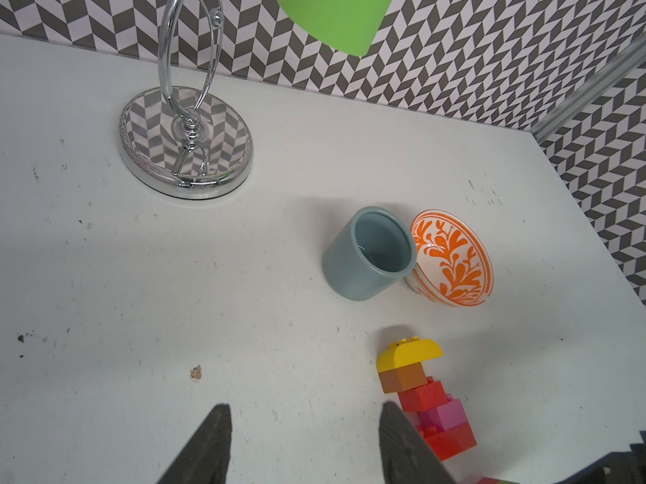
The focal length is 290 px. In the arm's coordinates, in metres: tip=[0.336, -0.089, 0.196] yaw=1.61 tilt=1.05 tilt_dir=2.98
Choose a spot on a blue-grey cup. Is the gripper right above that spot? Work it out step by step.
Blue-grey cup: at (389, 255)
Going straight down, the gripper lands at: (220, 427)
Error right in the image ~ 0.159 m
Error up in the image ~ 0.152 m
Image right, in the arm's axes = (cos(yaw), sin(yaw)) = (cos(1.61), sin(1.61)) = (-0.039, 0.999)
Image up, in the arm's axes = (-sin(yaw), cos(yaw)) = (-0.999, -0.039)
Move = error right * image right + error up * image up = 0.159 * (-0.039, 0.999) + 0.152 * (-0.999, -0.039) = (-0.158, 0.153) m
Target = tip + move = (0.336, -0.089) + (-0.158, 0.153) = (0.178, 0.064) m
Length of the move = sqrt((-0.158)**2 + 0.153**2) = 0.220 m
Lined up (within 0.02 m)? 0.220 >= 0.02, so no
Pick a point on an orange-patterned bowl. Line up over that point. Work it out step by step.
Orange-patterned bowl: at (450, 275)
Going straight down, the gripper lands at: (220, 427)
Error right in the image ~ 0.269 m
Error up in the image ~ 0.160 m
Image right, in the arm's axes = (cos(yaw), sin(yaw)) = (cos(1.61), sin(1.61)) = (-0.039, 0.999)
Image up, in the arm's axes = (-sin(yaw), cos(yaw)) = (-0.999, -0.039)
Move = error right * image right + error up * image up = 0.269 * (-0.039, 0.999) + 0.160 * (-0.999, -0.039) = (-0.170, 0.262) m
Target = tip + move = (0.336, -0.089) + (-0.170, 0.262) = (0.166, 0.173) m
Length of the move = sqrt((-0.170)**2 + 0.262**2) = 0.312 m
Lined up before moving (within 0.02 m)? 0.312 >= 0.02, so no
